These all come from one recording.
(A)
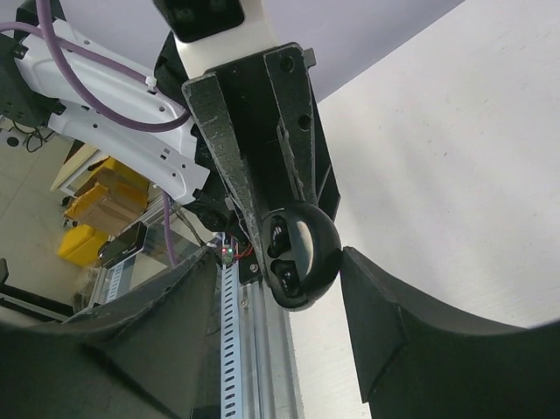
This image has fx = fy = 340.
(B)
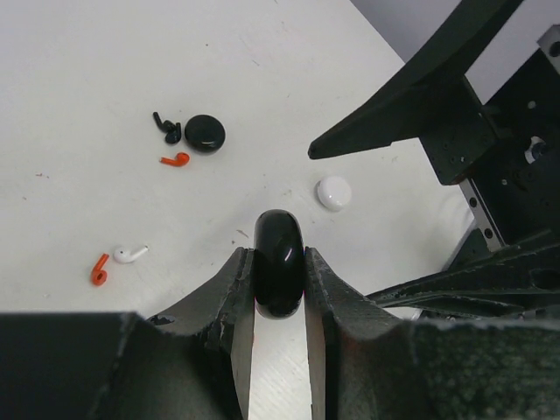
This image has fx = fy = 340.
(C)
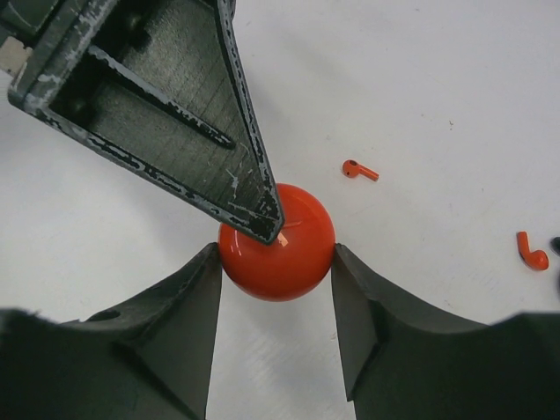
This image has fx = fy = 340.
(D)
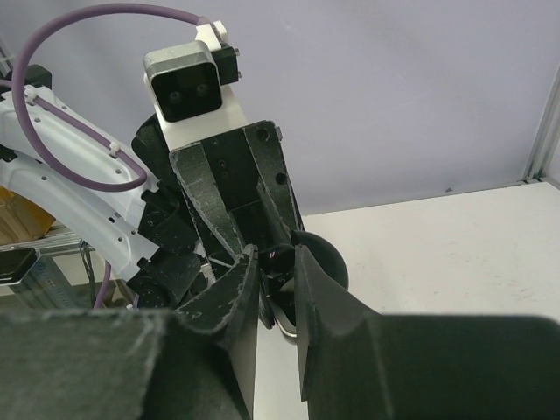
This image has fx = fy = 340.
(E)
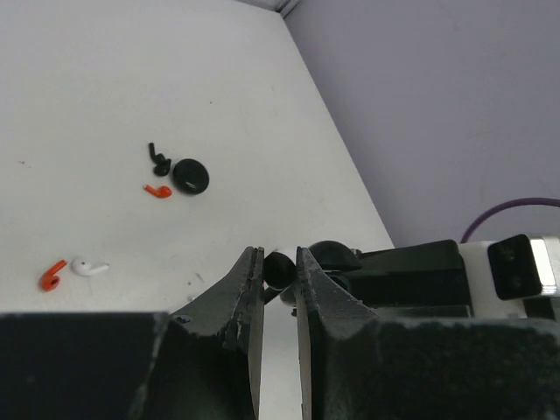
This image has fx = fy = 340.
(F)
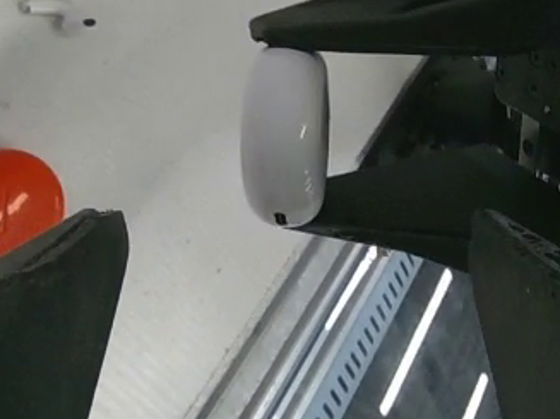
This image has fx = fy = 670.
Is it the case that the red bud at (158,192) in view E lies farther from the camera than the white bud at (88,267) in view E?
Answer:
yes
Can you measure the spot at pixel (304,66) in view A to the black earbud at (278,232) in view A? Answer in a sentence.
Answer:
I get 0.093 m.
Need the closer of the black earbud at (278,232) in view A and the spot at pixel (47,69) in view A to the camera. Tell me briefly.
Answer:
The black earbud at (278,232) in view A, I think.
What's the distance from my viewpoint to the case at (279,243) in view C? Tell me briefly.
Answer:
Roughly 0.135 m.
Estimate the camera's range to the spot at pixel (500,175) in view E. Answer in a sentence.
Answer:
I'd say 0.658 m.
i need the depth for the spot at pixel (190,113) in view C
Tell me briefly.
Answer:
0.110 m.
